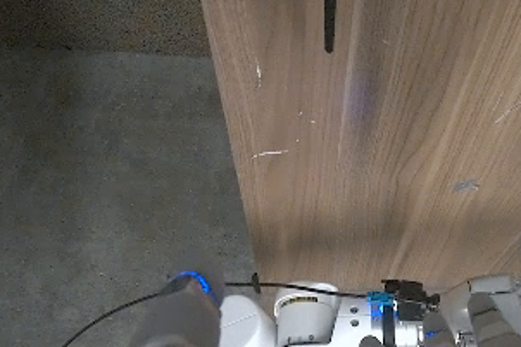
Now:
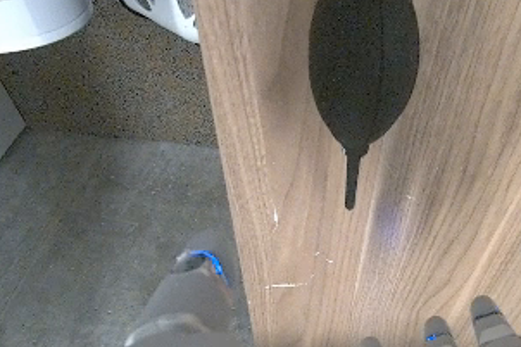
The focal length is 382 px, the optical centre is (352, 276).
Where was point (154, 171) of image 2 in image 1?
[116, 84]
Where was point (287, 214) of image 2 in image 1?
[269, 69]
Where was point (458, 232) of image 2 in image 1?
[431, 81]
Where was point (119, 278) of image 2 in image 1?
[98, 197]
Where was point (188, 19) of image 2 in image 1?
out of view
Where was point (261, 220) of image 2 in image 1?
[245, 76]
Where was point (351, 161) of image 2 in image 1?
out of view
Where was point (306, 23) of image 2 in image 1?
out of view
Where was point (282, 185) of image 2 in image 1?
[262, 34]
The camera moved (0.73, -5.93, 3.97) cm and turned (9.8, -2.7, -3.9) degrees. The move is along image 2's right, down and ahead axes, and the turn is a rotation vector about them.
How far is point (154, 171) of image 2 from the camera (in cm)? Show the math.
Match in image 1: (116, 84)
Lens distortion: small, but non-square pixels can throw off triangulation
Depth by eye ≈ 119.4 cm
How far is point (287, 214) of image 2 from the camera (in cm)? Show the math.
Match in image 1: (269, 69)
Lens distortion: small, but non-square pixels can throw off triangulation
Depth by eye ≈ 30.0 cm
